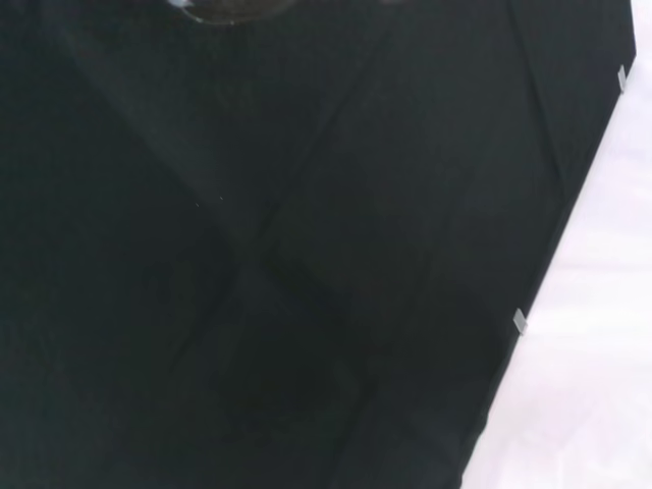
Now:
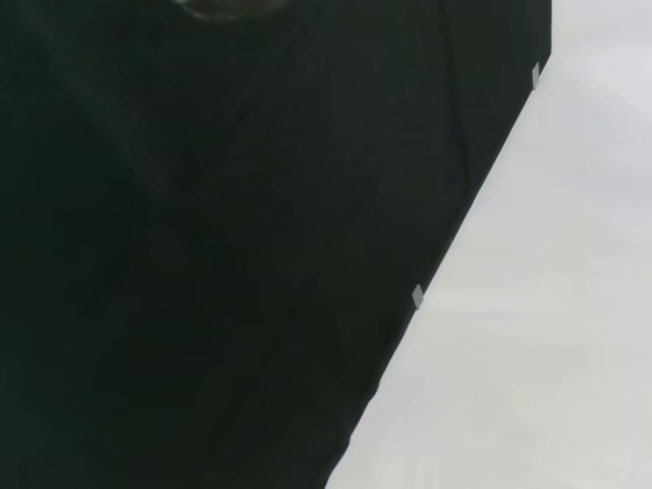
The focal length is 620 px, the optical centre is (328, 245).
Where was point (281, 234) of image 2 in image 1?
[368, 267]
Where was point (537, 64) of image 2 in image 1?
[622, 67]
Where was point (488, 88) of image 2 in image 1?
[572, 96]
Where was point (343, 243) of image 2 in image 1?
[434, 271]
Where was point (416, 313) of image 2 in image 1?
[520, 339]
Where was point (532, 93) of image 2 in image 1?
[620, 97]
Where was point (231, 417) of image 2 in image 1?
[335, 460]
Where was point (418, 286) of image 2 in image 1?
[518, 311]
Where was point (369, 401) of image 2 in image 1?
[478, 438]
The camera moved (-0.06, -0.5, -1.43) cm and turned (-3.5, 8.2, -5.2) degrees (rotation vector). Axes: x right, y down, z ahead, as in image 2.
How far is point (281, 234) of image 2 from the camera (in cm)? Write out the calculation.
Same point in image 1: (368, 267)
Lens distortion: small
Corrected for the turn = (368, 267) rotated by (3.5, -8.2, 5.2) degrees = (279, 229)
Parallax in y = 229 - 234 = -5 px, too small to triangulate
Estimated depth ≈ 55.2 cm
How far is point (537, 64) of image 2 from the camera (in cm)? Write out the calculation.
Same point in image 1: (622, 67)
Lens distortion: small
Corrected for the turn = (622, 67) rotated by (3.5, -8.2, 5.2) degrees = (539, 59)
Parallax in y = 59 - 64 = -5 px, too small to triangulate
Estimated depth ≈ 101.7 cm
